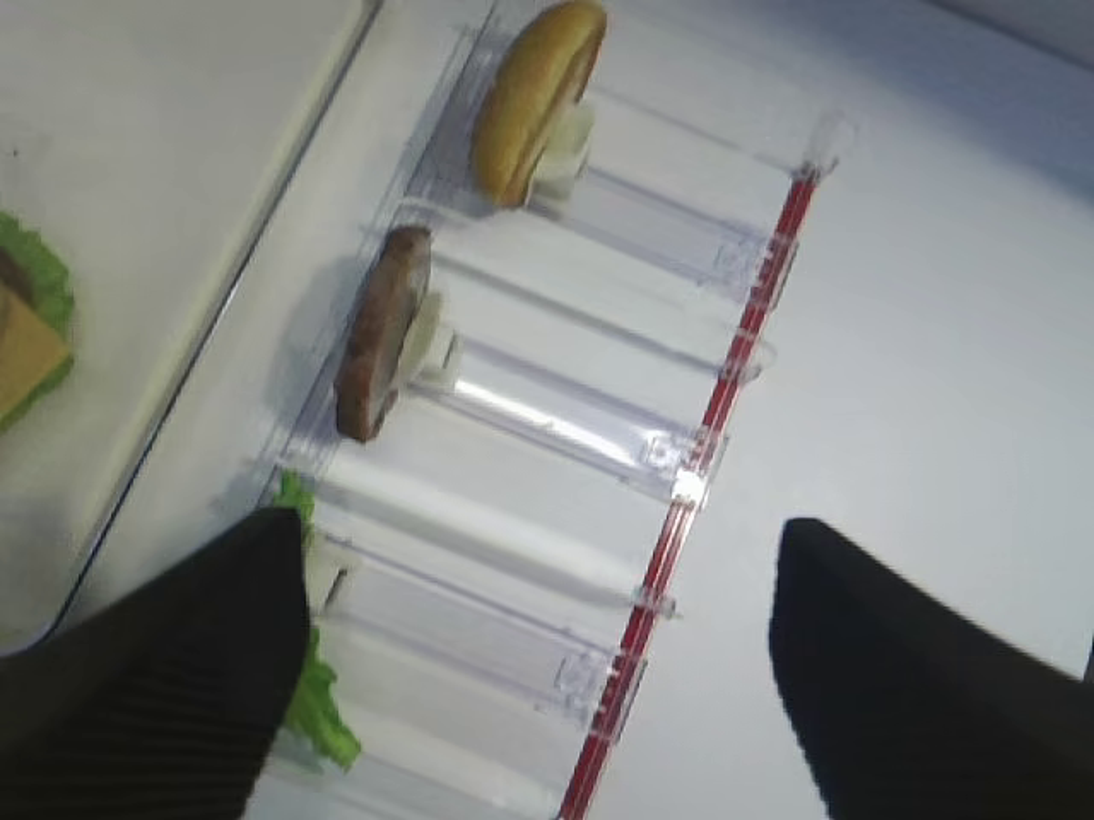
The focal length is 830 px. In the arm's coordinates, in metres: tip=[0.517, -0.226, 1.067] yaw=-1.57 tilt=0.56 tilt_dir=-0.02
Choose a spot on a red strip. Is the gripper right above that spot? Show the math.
Red strip: at (609, 718)
Going straight down, the gripper lands at: (536, 541)
Offset right in the picture ≈ 0.033 m
Offset up in the picture ≈ -0.076 m
Picture right, in the arm's axes = (cos(yaw), sin(yaw)) = (cos(-1.57), sin(-1.57)) = (0.001, -1.000)
Picture up, in the arm's axes = (-sin(yaw), cos(yaw)) = (1.000, 0.001)
Move = offset right × picture right + offset up × picture up = 0.033 × (0.001, -1.000) + (-0.076) × (1.000, 0.001) = (-0.076, -0.033) m
Goal = tip + move = (0.517, -0.226) + (-0.076, -0.033) = (0.441, -0.259) m
Distance to move = √((-0.076)² + (-0.033)²) = 0.083 m
Lined up (within 0.02 m)? 0.083 ≥ 0.02, so no
